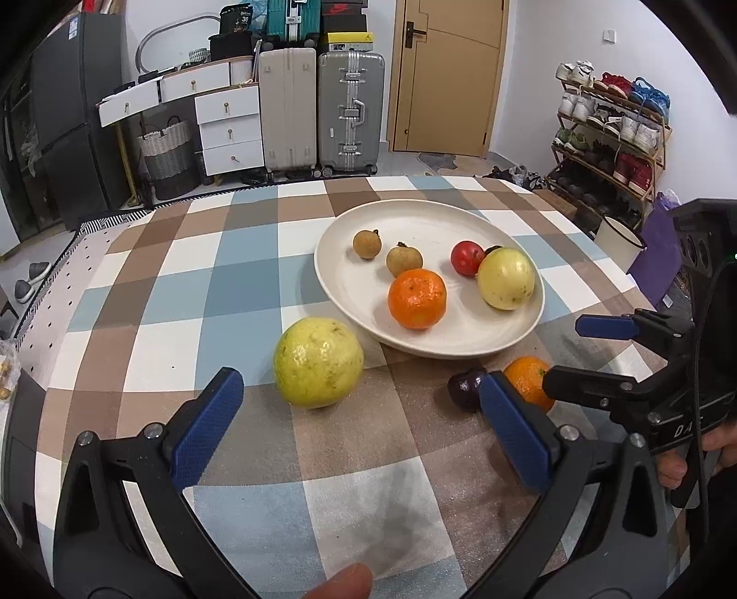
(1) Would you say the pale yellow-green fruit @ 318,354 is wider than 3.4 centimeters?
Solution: yes
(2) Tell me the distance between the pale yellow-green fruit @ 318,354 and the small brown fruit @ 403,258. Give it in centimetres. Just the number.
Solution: 11.7
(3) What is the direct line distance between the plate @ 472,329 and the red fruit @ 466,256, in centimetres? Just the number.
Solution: 6.5
